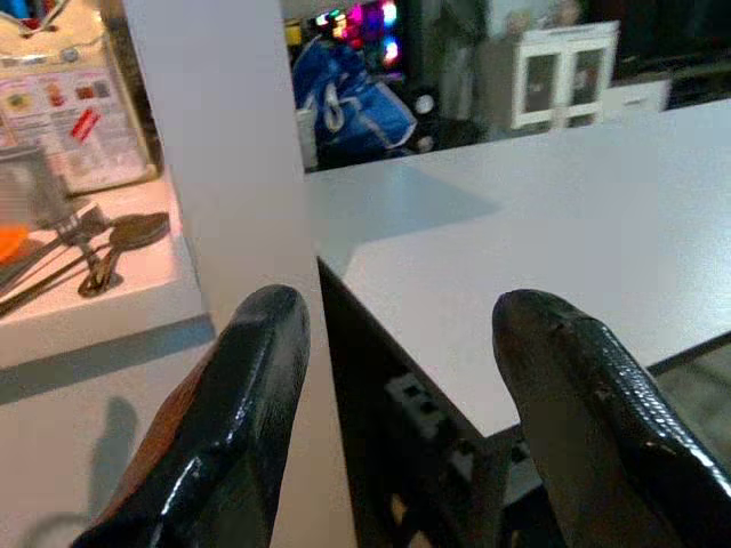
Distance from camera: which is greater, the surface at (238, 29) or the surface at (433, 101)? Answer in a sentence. Of the surface at (238, 29) and the surface at (433, 101), the more remote from the camera is the surface at (433, 101).
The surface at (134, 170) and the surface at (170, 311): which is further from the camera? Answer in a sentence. Between the surface at (134, 170) and the surface at (170, 311), the object deeper in the scene is the surface at (134, 170).
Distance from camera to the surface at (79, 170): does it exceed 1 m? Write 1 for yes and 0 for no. 0
